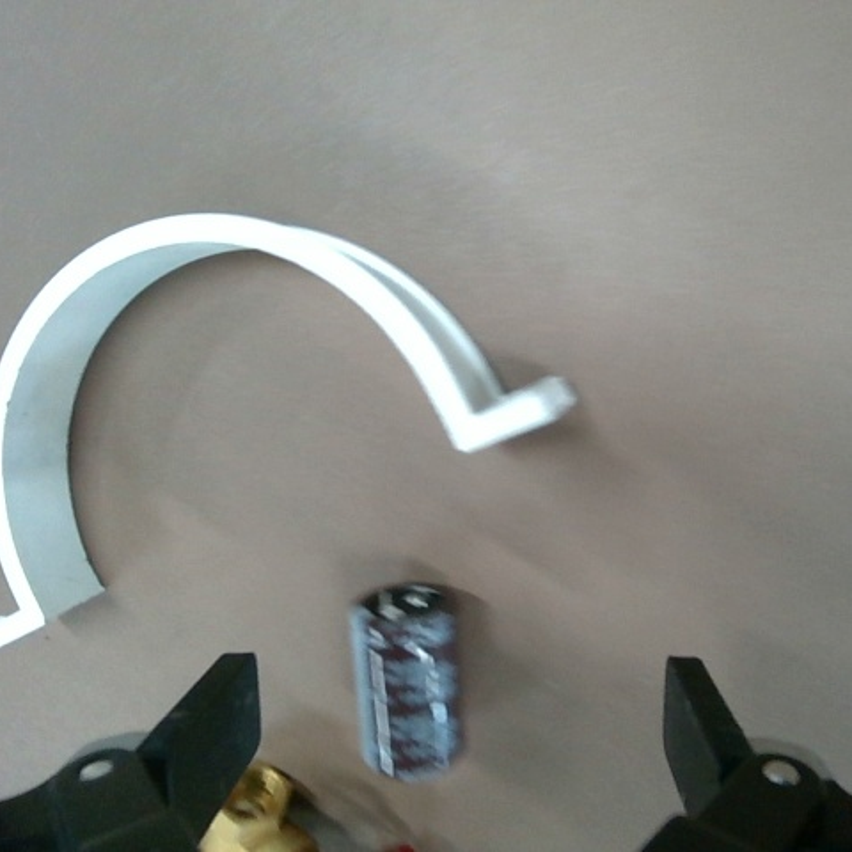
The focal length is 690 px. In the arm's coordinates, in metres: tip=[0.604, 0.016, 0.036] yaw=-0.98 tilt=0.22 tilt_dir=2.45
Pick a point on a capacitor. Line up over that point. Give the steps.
Capacitor: pixel (409, 686)
Where the gripper would land: (498, 622)
Offset right in the image: about -0.020 m
Offset up in the image: about -0.010 m
Image right, in the arm's axes = (cos(yaw), sin(yaw)) = (cos(-0.98), sin(-0.98)) = (0.557, -0.830)
Image up, in the arm's axes = (-sin(yaw), cos(yaw)) = (0.830, 0.557)
Move = offset right * image right + offset up * image up = -0.020 * (0.557, -0.830) + (-0.010) * (0.830, 0.557) = (-0.019, 0.011) m
New position = tip + move = (0.604, 0.016) + (-0.019, 0.011) = (0.585, 0.027) m
Length of the move = sqrt((-0.019)^2 + 0.011^2) = 0.022 m
Lined up to begin with (within 0.02 m)? 0.022 >= 0.02, so no
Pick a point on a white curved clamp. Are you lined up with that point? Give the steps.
White curved clamp: pixel (43, 412)
Where the gripper would land: (498, 622)
Offset right in the image: about -0.142 m
Offset up in the image: about 0.064 m
Image right, in the arm's axes = (cos(yaw), sin(yaw)) = (cos(-0.98), sin(-0.98)) = (0.557, -0.830)
Image up, in the arm's axes = (-sin(yaw), cos(yaw)) = (0.830, 0.557)
Move = offset right * image right + offset up * image up = -0.142 * (0.557, -0.830) + 0.064 * (0.830, 0.557) = (-0.026, 0.154) m
New position = tip + move = (0.604, 0.016) + (-0.026, 0.154) = (0.578, 0.170) m
Length of the move = sqrt((-0.026)^2 + 0.154^2) = 0.156 m
Lined up (within 0.02 m)? 0.156 >= 0.02, so no
